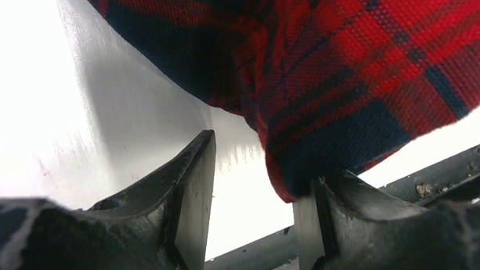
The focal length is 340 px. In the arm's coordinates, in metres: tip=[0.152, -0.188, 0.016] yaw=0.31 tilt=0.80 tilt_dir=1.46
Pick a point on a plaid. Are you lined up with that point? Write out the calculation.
Plaid: at (389, 7)
Where the gripper would land if lowered vertically: (242, 131)
Offset right in the image ≈ 0.012 m
Offset up in the image ≈ 0.051 m
Image right, in the arm's axes = (cos(yaw), sin(yaw)) = (cos(0.31), sin(0.31)) = (0.952, 0.305)
Image up, in the arm's axes = (-sin(yaw), cos(yaw)) = (-0.305, 0.952)
Move = offset right · image right + offset up · image up = 0.012 · (0.952, 0.305) + 0.051 · (-0.305, 0.952) = (-0.004, 0.052) m
Goal = tip + move = (0.152, -0.188) + (-0.004, 0.052) = (0.148, -0.136) m
Distance to move = √((-0.004)² + 0.052²) = 0.052 m
Lined up (within 0.02 m)? 0.052 ≥ 0.02, so no
